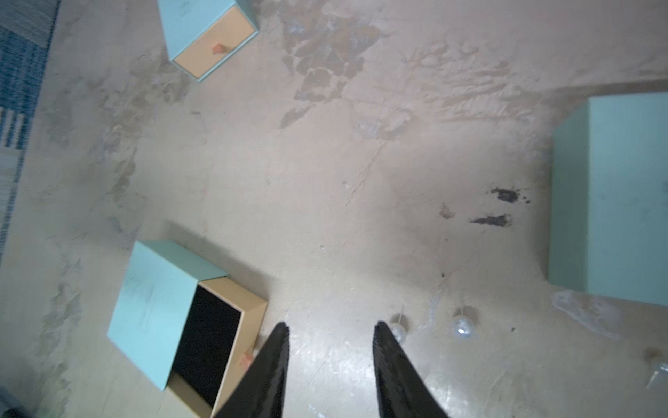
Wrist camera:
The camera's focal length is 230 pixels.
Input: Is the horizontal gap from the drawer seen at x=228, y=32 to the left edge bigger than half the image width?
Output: no
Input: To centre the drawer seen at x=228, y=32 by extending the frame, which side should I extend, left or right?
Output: left
